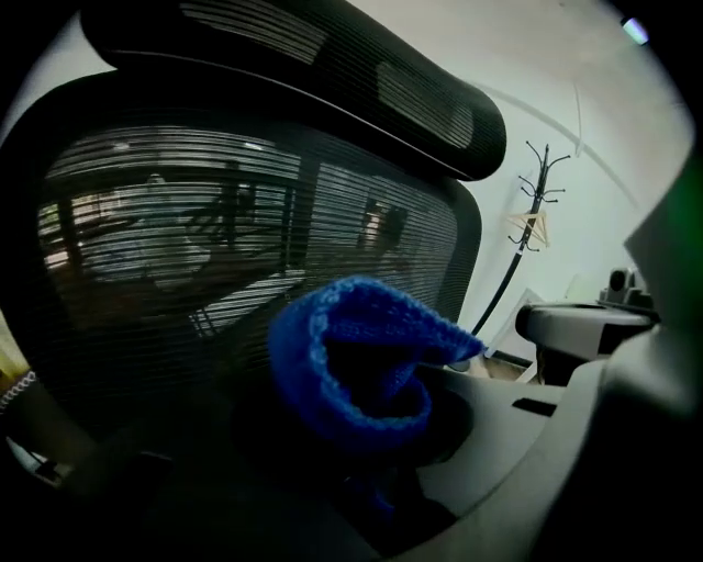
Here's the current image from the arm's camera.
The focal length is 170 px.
> Say the depth of the point at column 274, row 161. Use a full sentence.
From where the picture was taken, the point at column 274, row 161 is about 81 millimetres away.
> Tell me the distance between the camera and the point at column 391, row 179. Use a full sentence.
The point at column 391, row 179 lies at roughly 134 millimetres from the camera.
> How far are the point at column 479, row 283 and the point at column 274, row 161 from each other? Use a full sentence.
A straight line from the point at column 479, row 283 to the point at column 274, row 161 would be 1521 millimetres long.
